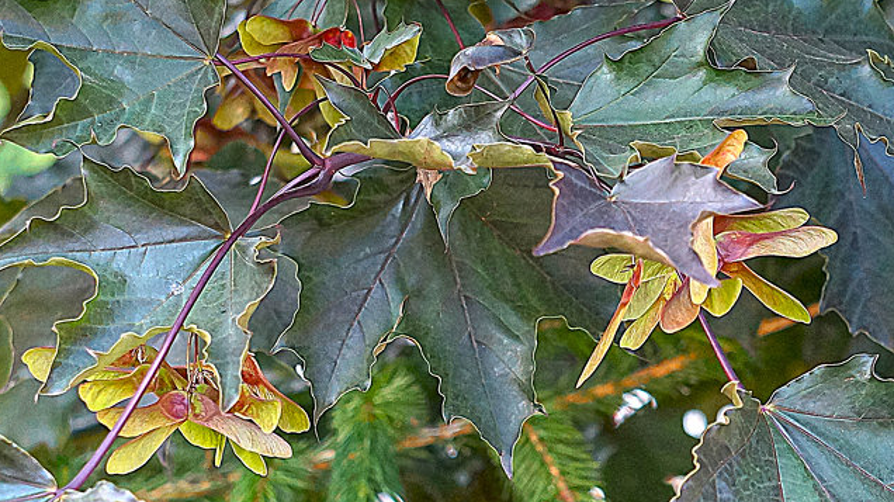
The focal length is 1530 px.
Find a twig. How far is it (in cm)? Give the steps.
Position in the image: (458, 426)
Edges: (139, 497), (813, 310)
Span in the image = √((813 − 139)² + (497 − 310)²) = 699 px
Physical span ≈ 18.2 cm
Depth = focal length × physical span / span in the image = 1530 × 18.2 / 699 = 39.8 cm
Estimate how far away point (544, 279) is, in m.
0.325
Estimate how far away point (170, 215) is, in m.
0.310
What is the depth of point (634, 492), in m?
0.417
